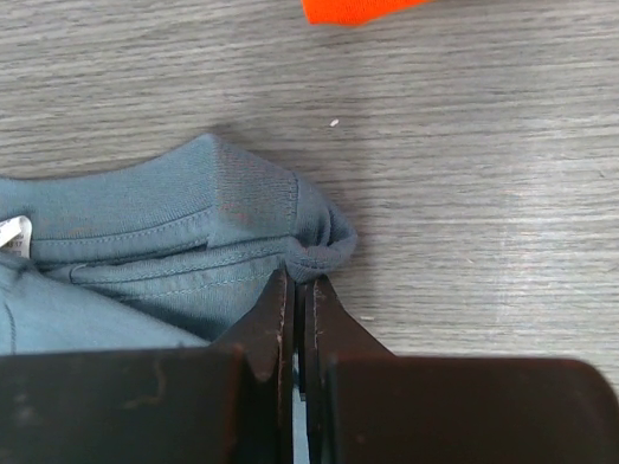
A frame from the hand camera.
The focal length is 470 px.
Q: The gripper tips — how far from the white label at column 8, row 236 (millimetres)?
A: Around 104 mm, I'd say.
